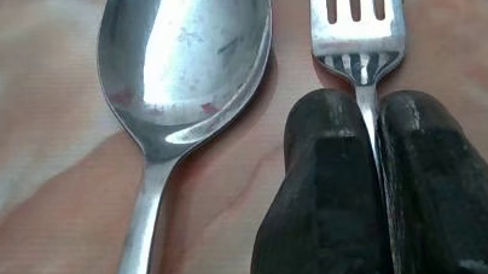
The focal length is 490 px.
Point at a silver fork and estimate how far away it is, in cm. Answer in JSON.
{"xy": [364, 48], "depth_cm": 12.9}
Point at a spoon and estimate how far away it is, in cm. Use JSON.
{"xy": [184, 44], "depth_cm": 11.2}
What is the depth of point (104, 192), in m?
0.108
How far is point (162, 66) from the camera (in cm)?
11.0
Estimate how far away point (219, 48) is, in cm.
11.3
